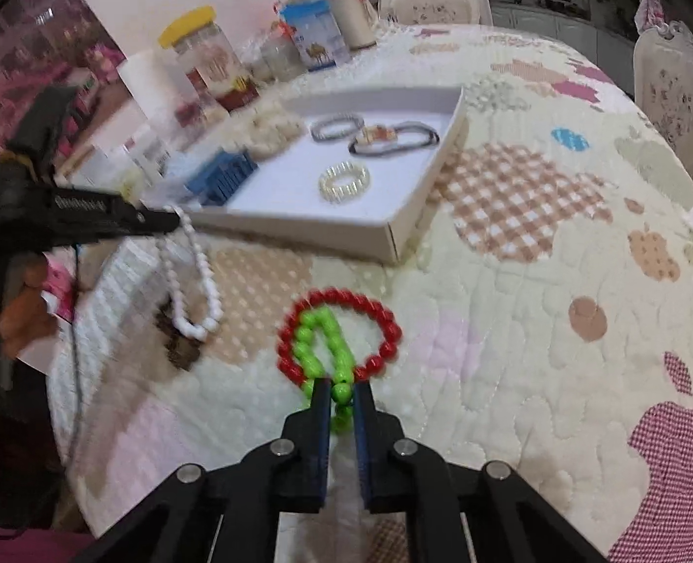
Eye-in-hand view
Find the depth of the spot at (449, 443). 0.114 m.
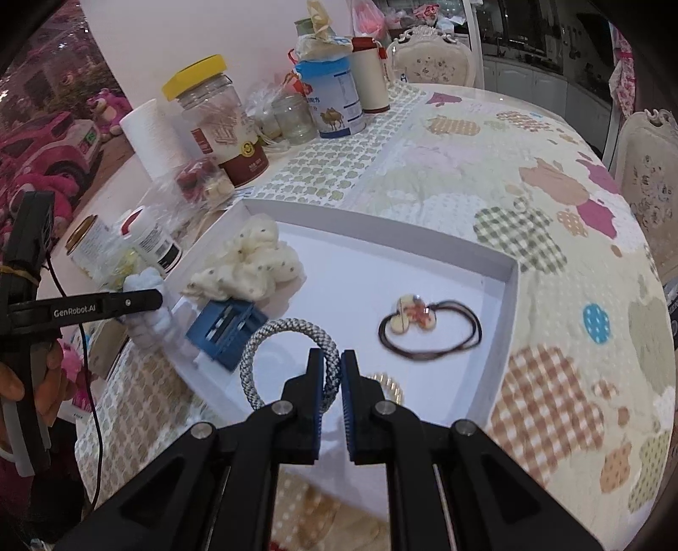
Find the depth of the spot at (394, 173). 0.327 m.
